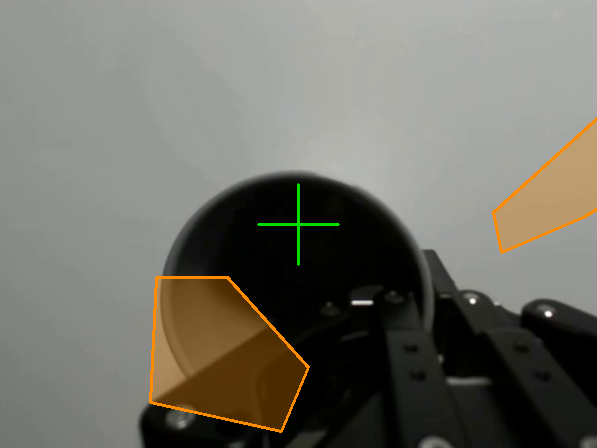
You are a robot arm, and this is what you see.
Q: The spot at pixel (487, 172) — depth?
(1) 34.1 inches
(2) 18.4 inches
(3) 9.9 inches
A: (3) 9.9 inches
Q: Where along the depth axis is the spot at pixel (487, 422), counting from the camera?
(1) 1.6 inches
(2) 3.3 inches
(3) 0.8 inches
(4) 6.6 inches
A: (2) 3.3 inches
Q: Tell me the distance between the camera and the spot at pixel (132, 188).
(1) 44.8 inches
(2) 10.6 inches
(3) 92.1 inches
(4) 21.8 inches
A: (2) 10.6 inches
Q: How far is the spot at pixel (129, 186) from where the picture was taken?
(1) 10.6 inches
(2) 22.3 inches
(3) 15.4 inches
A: (1) 10.6 inches
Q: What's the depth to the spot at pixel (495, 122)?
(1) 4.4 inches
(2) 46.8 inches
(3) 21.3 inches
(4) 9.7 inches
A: (4) 9.7 inches
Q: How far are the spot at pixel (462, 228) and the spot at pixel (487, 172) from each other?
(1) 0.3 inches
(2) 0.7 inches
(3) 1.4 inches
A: (3) 1.4 inches
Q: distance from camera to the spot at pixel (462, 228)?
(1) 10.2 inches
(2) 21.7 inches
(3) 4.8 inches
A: (1) 10.2 inches
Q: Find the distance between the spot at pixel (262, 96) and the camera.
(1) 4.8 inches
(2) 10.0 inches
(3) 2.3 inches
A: (2) 10.0 inches
